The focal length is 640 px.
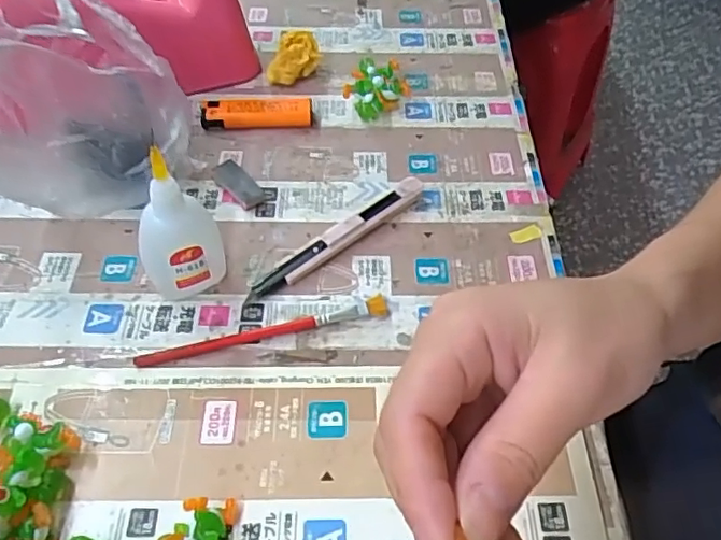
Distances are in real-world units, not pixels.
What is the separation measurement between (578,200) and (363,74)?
1092 mm

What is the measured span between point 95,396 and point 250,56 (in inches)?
11.32

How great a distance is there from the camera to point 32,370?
1.114 feet

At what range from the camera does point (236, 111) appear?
1.508 feet

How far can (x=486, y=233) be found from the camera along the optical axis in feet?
1.340

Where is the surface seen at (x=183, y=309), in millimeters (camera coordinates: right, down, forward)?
(-102, 23, 369)

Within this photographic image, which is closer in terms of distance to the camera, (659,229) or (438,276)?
(438,276)

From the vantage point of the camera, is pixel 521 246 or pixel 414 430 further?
pixel 521 246

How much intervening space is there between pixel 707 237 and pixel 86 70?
30.9cm

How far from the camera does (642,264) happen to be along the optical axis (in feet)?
0.724

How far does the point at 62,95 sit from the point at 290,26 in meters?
0.254

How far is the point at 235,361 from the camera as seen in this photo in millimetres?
349

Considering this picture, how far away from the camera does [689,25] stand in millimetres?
1893

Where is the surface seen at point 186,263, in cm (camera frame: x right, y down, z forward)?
(-9.6, -0.4, 35.4)

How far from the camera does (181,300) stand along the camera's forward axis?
0.372 m

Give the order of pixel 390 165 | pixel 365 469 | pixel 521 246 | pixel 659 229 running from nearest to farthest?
pixel 365 469 → pixel 521 246 → pixel 390 165 → pixel 659 229

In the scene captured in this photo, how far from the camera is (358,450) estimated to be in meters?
0.318

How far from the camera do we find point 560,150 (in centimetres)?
127.3

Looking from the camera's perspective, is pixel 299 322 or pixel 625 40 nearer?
pixel 299 322

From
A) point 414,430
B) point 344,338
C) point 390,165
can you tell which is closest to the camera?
point 414,430

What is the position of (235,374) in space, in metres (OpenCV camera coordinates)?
(-0.067, 0.056, 0.343)

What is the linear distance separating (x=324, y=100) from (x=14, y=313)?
0.856 feet

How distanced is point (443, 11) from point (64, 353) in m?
0.426
